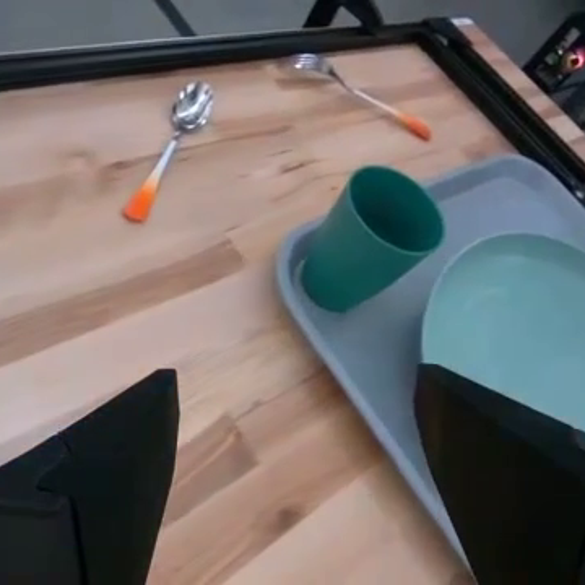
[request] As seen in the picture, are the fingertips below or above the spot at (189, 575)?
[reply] above
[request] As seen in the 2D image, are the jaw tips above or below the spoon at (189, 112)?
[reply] below
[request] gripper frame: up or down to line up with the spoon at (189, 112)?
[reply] up
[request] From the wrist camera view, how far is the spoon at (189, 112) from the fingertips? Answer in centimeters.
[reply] 41.8
